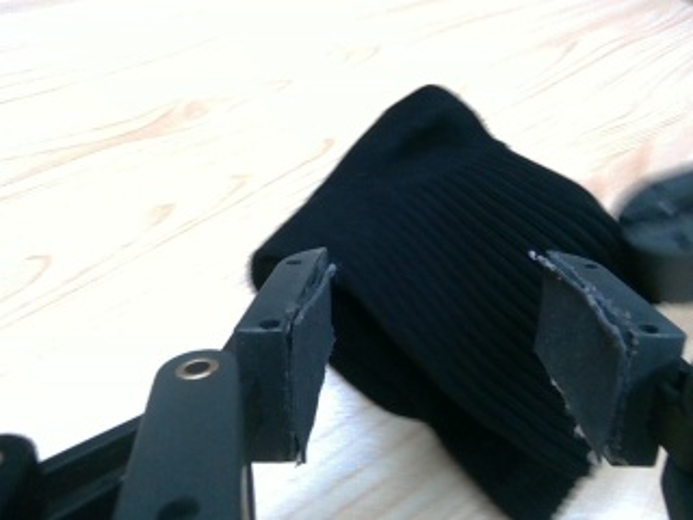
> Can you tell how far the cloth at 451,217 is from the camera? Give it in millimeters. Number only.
160
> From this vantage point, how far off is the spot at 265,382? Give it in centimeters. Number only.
7.4
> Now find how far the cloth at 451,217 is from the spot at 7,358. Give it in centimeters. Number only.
15.8
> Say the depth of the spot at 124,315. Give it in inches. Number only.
7.1
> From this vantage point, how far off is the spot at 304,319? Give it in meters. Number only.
0.079
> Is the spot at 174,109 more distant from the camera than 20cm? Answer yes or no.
Yes.
